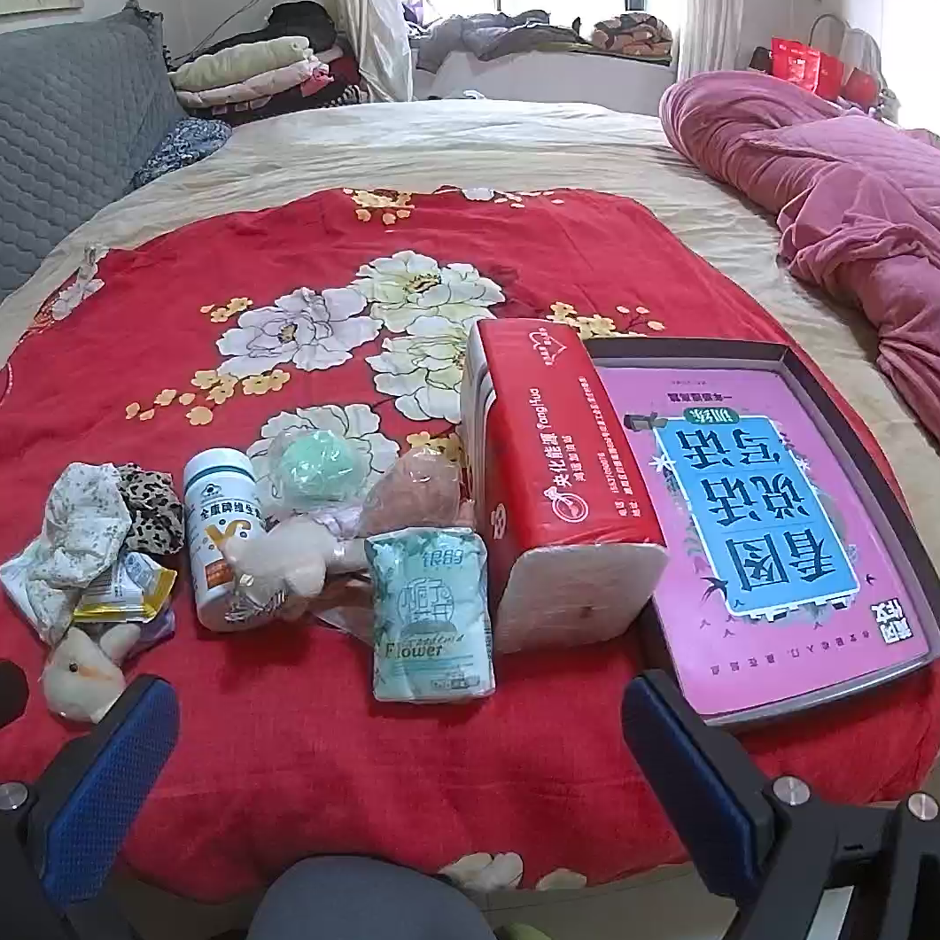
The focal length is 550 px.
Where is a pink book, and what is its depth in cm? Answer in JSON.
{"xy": [800, 590], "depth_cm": 27.1}
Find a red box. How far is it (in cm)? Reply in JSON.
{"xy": [564, 514], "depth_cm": 22.4}
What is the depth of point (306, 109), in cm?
148.3
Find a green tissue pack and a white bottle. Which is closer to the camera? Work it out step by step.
Green tissue pack: at (431, 574), depth ≈ 23.7 cm
White bottle: at (220, 498), depth ≈ 30.6 cm
Depths: 23.7 < 30.6
Closer: green tissue pack
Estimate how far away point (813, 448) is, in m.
0.341
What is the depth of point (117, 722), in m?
0.090
